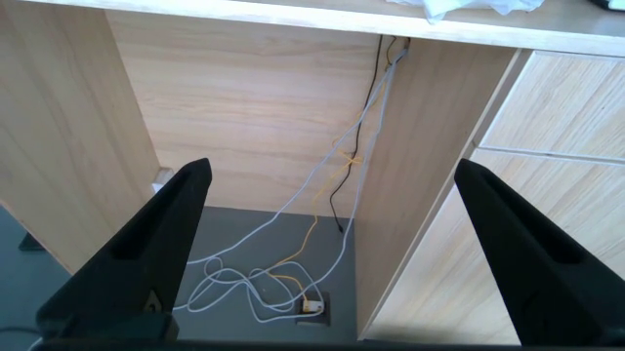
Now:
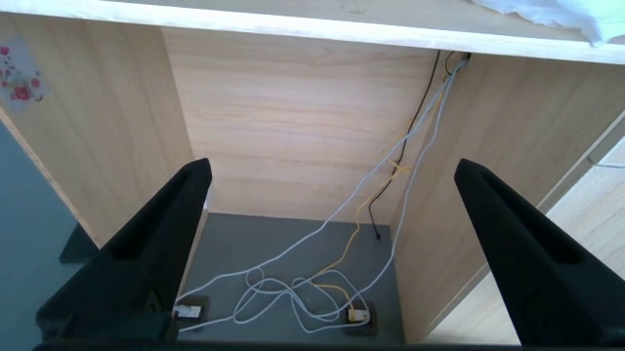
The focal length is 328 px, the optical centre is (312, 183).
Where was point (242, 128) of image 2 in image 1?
[197, 118]
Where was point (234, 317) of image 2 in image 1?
[188, 306]
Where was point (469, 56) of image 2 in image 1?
[408, 44]
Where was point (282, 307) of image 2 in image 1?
[237, 297]
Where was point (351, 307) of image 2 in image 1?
[304, 298]
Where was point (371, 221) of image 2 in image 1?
[333, 214]
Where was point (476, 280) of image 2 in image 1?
[401, 269]
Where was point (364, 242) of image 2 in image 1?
[323, 234]
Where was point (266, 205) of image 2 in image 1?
[229, 196]
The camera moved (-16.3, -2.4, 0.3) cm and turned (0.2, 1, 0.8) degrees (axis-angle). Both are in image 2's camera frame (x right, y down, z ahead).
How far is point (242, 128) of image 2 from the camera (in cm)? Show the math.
Match in image 1: (197, 118)
Lens distortion: small
Without the rotation = (197, 118) rotated by (-0.2, -1, -0.8) degrees = (190, 120)
Parallax in x = 190 − 242 = -52 px
Pixels from centre = 190 − 312 = -122 px
Depth = (focal length × move right − pixels from centre × move ahead) ÷ parallax = (328 × (-16.3) − (-122) × 0.3) ÷ (-52) = (-5346.4 − (-36.6)) ÷ (-52) = -5309.8 ÷ (-52) = 102.1 cm
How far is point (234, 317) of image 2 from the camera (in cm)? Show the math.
Match in image 1: (188, 306)
Lens distortion: small
Without the rotation = (188, 306) rotated by (-0.2, -1, -0.8) degrees = (183, 310)
Parallax in x = 183 − 234 = -51 px
Pixels from centre = 183 − 312 = -129 px
Depth = (focal length × move right − pixels from centre × move ahead) ÷ parallax = (328 × (-16.3) − (-129) × 0.3) ÷ (-51) = (-5346.4 − (-38.7)) ÷ (-51) = -5307.7 ÷ (-51) = 104.1 cm
